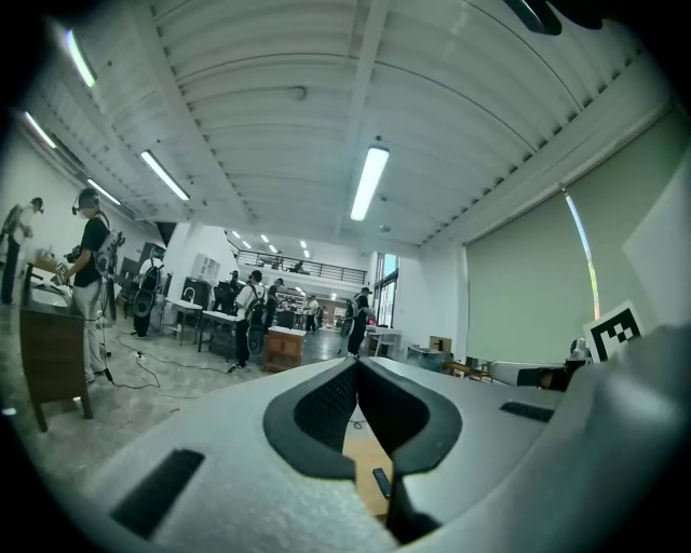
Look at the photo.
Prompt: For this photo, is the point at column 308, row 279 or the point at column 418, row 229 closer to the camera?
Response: Between the point at column 308, row 279 and the point at column 418, row 229, the lens is nearest to the point at column 418, row 229.

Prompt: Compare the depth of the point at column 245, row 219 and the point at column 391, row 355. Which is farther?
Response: Of the point at column 245, row 219 and the point at column 391, row 355, the one farther from the camera is the point at column 391, row 355.

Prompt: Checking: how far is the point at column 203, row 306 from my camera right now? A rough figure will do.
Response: The distance between the lens and the point at column 203, row 306 is 9 feet.

